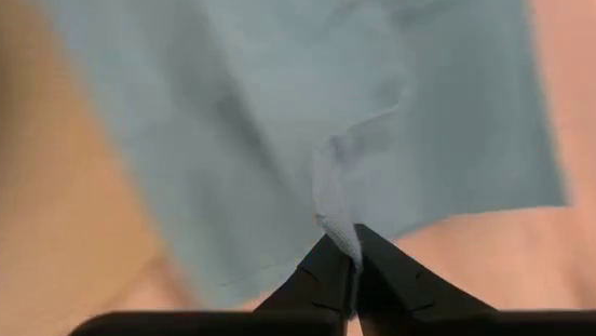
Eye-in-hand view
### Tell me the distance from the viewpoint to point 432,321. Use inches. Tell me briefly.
The depth of point 432,321 is 1.9 in.

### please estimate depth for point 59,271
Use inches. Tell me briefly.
The distance between the lens and point 59,271 is 7.5 in.

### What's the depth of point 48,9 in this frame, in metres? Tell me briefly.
The camera sees point 48,9 at a depth of 0.187 m.

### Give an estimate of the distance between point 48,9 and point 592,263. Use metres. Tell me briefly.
The vector from point 48,9 to point 592,263 has a length of 0.335 m.

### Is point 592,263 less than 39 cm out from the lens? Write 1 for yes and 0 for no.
1

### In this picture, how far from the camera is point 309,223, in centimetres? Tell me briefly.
Seen from the camera, point 309,223 lies at a depth of 19.4 cm.

